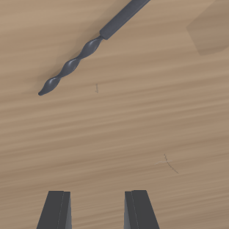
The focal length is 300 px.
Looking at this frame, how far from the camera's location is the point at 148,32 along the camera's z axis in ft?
0.372

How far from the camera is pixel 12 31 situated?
0.335ft

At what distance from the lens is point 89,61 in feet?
0.381

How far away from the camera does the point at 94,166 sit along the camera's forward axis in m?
0.158

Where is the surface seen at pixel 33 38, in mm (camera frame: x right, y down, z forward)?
(-29, -27, 105)

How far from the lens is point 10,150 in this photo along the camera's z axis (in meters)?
0.139

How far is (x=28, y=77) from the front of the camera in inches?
4.54

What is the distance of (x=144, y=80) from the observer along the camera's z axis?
128 millimetres

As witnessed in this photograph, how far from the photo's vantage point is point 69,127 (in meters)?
0.137

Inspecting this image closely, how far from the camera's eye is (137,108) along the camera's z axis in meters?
0.137
